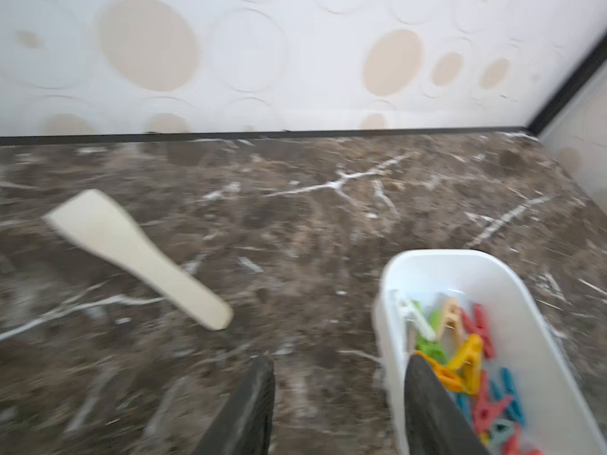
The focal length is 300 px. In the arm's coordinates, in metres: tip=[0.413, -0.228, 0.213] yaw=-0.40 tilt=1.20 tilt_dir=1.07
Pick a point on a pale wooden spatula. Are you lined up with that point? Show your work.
Pale wooden spatula: at (137, 254)
Going straight down, the gripper lands at: (278, 437)
Offset right in the picture: about -0.158 m
Offset up in the picture: about 0.136 m
Picture right, in the arm's axes = (cos(yaw), sin(yaw)) = (cos(-0.40), sin(-0.40)) = (0.921, -0.389)
Picture up, in the arm's axes = (-sin(yaw), cos(yaw)) = (0.389, 0.921)
Move = offset right * picture right + offset up * picture up = -0.158 * (0.921, -0.389) + 0.136 * (0.389, 0.921) = (-0.093, 0.187) m
Goal = tip + move = (0.413, -0.228) + (-0.093, 0.187) = (0.320, -0.041) m
Length of the move = sqrt((-0.093)^2 + 0.187^2) = 0.209 m
Lined up (within 0.02 m)? 0.209 >= 0.02, so no
